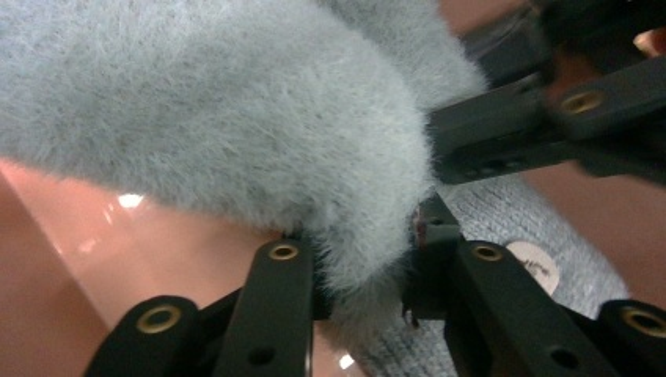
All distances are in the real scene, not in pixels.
### How far is the spot at (608, 186) from the spot at (241, 62)? Reply in plain English.
They're about 20.5 centimeters apart.

### Identify whichever of the spot at (610, 193) and the spot at (22, 297) lies farther from the camera. Reply in plain English.
It's the spot at (610, 193).

### Which one is less deep in the scene, the spot at (608, 186) or the spot at (151, 140)? Reply in plain English.
The nearer one is the spot at (151, 140).

### The spot at (643, 239) vs the spot at (368, 266): is the first one nearer the camera?
nope

### Straight-line distance, the spot at (22, 297) to the spot at (368, 266)? Reply in plain English.
I'd say 13.4 centimeters.

### I'd like to know the distance between the spot at (643, 239) and the spot at (151, 140). Reply in plain English.
It comes to 23.6 centimeters.

### From this vantage point, how far off is the spot at (241, 62)? Reply in plain English.
Looks like 8.2 centimeters.

